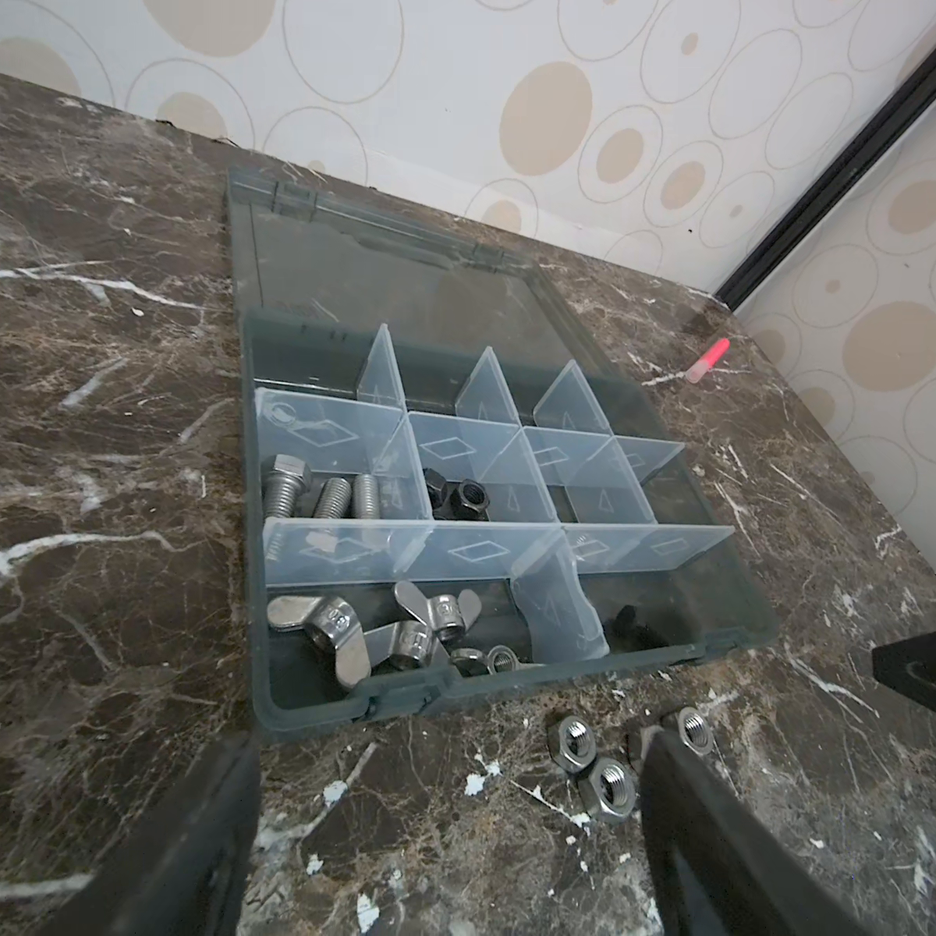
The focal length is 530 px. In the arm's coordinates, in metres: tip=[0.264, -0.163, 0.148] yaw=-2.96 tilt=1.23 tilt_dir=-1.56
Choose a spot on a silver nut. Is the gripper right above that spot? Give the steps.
Silver nut: pixel (606, 788)
Spot straight below the gripper: (276, 874)
Error right in the image ~ 0.153 m
Error up in the image ~ 0.037 m
Image right, in the arm's axes = (cos(yaw), sin(yaw)) = (cos(-2.96), sin(-2.96)) = (-0.984, -0.181)
Image up, in the arm's axes = (-sin(yaw), cos(yaw)) = (0.181, -0.984)
Move = error right * image right + error up * image up = 0.153 * (-0.984, -0.181) + 0.037 * (0.181, -0.984) = (-0.144, -0.064) m
Goal = tip + move = (0.264, -0.163) + (-0.144, -0.064) = (0.120, -0.227) m
Length of the move = sqrt((-0.144)**2 + (-0.064)**2) = 0.158 m
Lined up (within 0.02 m)? 0.158 >= 0.02, so no
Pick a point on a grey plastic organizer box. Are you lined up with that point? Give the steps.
Grey plastic organizer box: pixel (419, 356)
Spot straight below the gripper: (276, 874)
Error right in the image ~ 0.030 m
Error up in the image ~ 0.245 m
Image right, in the arm's axes = (cos(yaw), sin(yaw)) = (cos(-2.96), sin(-2.96)) = (-0.984, -0.181)
Image up, in the arm's axes = (-sin(yaw), cos(yaw)) = (0.181, -0.984)
Move = error right * image right + error up * image up = 0.030 * (-0.984, -0.181) + 0.245 * (0.181, -0.984) = (0.015, -0.247) m
Goal = tip + move = (0.264, -0.163) + (0.015, -0.247) = (0.279, -0.410) m
Length of the move = sqrt(0.015**2 + (-0.247)**2) = 0.247 m
Lined up (within 0.02 m)? 0.247 >= 0.02, so no
